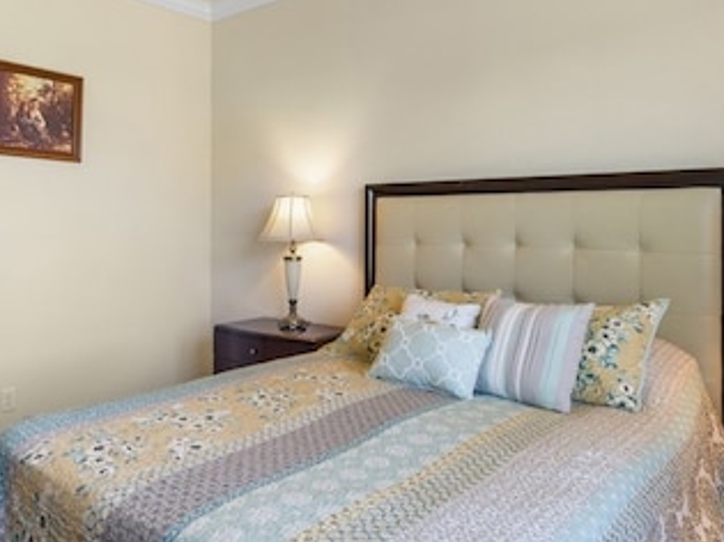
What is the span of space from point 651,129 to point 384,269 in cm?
138

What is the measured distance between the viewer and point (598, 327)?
2363 mm

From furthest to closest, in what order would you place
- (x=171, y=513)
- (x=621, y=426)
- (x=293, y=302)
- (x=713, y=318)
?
(x=293, y=302) > (x=713, y=318) > (x=621, y=426) > (x=171, y=513)

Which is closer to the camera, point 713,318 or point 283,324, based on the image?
point 713,318

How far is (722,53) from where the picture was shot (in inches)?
99.7

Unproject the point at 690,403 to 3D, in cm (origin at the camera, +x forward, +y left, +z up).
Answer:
(222, -105, -42)

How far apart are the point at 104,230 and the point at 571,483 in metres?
2.99

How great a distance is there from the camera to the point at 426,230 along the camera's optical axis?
319cm

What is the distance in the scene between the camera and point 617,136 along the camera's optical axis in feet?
9.05

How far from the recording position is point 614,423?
203 cm

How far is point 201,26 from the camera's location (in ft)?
13.4

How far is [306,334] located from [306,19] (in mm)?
1865

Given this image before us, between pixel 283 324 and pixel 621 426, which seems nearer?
pixel 621 426

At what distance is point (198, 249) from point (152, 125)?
0.90 meters

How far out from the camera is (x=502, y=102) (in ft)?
9.90

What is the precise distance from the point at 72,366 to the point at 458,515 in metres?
2.83

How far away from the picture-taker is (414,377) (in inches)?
94.4

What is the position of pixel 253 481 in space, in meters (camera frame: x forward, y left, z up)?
(1.48, 0.26, -0.48)

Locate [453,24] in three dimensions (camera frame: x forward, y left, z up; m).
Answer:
(3.12, -0.44, 1.24)

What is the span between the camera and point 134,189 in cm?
377

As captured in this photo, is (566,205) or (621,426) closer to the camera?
(621,426)

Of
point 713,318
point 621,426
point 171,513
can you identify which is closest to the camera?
point 171,513

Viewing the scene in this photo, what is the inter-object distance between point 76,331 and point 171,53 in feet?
6.11
